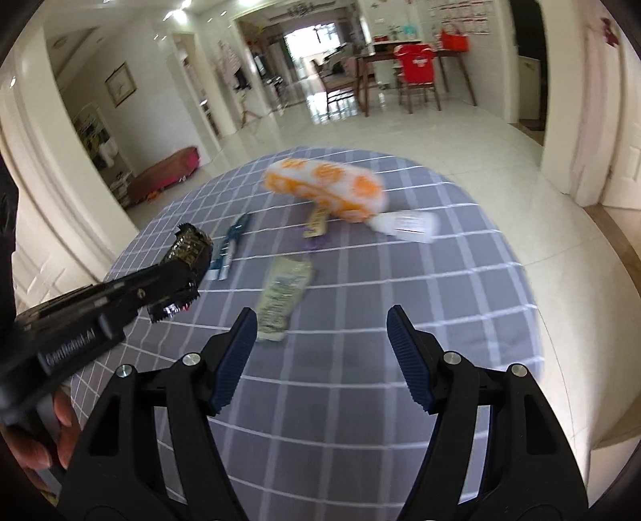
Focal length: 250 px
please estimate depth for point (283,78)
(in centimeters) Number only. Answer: 429.7
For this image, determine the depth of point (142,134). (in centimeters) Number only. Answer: 240.6
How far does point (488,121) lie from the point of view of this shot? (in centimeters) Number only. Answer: 185.8
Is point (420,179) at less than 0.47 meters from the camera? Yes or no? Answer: Yes
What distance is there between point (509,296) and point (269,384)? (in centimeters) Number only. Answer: 17.0
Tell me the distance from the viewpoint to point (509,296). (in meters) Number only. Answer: 0.130
